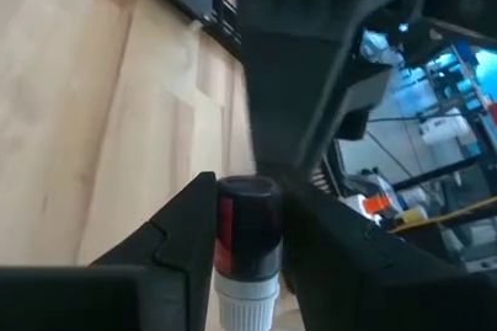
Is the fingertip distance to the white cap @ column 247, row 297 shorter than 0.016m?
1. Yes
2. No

2.

